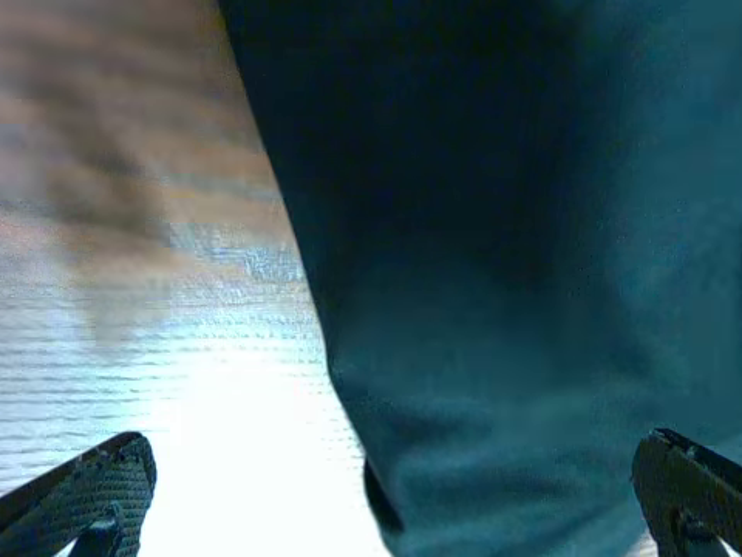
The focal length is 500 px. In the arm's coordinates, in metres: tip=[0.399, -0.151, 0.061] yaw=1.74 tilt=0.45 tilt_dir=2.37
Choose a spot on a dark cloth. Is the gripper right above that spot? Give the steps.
Dark cloth: pixel (546, 232)
Where the gripper would land: (313, 344)
Error right in the picture ≈ 0.079 m
Error up in the picture ≈ 0.034 m
Picture right, in the arm's axes = (cos(yaw), sin(yaw)) = (cos(1.74), sin(1.74)) = (-0.168, 0.986)
Picture up, in the arm's axes = (-sin(yaw), cos(yaw)) = (-0.986, -0.168)
Move = error right × picture right + error up × picture up = 0.079 × (-0.168, 0.986) + 0.034 × (-0.986, -0.168) = (-0.047, 0.072) m
Target = tip + move = (0.399, -0.151) + (-0.047, 0.072) = (0.352, -0.079) m
Length of the move = √((-0.047)² + 0.072²) = 0.086 m
Lined up (within 0.02 m)? 0.086 ≥ 0.02, so no
